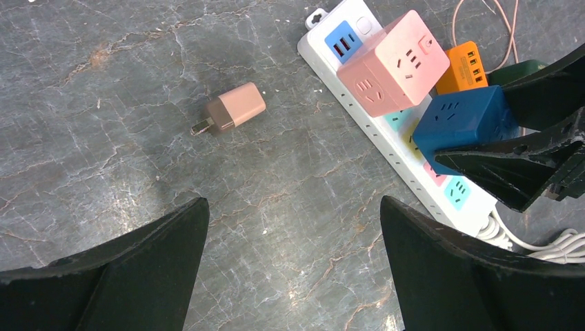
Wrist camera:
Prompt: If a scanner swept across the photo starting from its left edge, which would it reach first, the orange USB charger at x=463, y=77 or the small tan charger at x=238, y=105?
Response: the small tan charger

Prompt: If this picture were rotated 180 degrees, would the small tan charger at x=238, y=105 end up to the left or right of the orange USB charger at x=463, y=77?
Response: right

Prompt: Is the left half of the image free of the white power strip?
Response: yes

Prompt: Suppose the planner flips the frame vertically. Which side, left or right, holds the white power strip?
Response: right

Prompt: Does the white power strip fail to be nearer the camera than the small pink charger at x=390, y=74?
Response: yes

